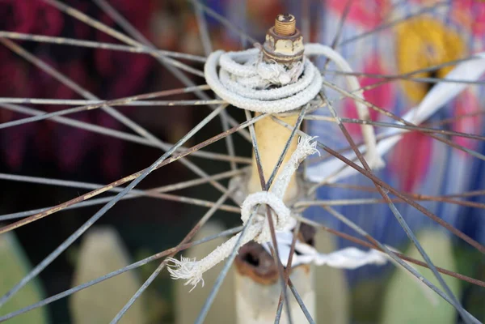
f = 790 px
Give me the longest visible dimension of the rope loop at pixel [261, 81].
2.1 inches

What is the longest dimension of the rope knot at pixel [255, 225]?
3.1 inches

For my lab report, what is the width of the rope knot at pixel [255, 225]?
0.7 inches

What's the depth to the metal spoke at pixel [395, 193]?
13.2 inches

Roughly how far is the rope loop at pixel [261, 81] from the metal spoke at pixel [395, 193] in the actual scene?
3.0 inches

